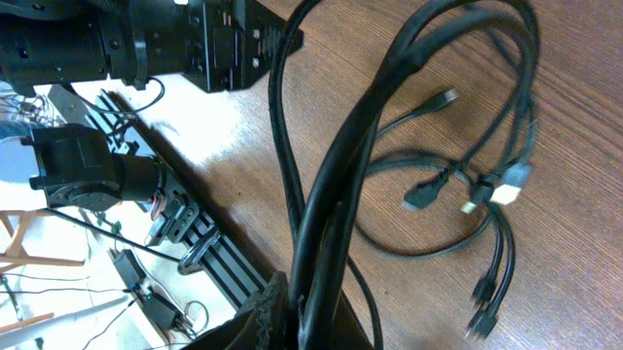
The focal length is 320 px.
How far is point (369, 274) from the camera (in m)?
0.351
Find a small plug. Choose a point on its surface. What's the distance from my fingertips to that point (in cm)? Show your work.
Where the fingertips would meet: pixel (308, 290), depth ≈ 9.5 cm
Small plug: pixel (483, 292), depth ≈ 30.5 cm
Forward = object depth - fingertip depth = 30.5 - 9.5 = 21.0 cm
Right of the fingertips ≈ 17.0 cm
Down from the fingertips ≈ 8.0 cm
Straight-line distance = √(forward² + right² + down²) = √(21.0² + 17.0² + 8.0²) = 28.2 cm
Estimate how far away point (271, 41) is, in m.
0.250
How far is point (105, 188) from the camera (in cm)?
34.7
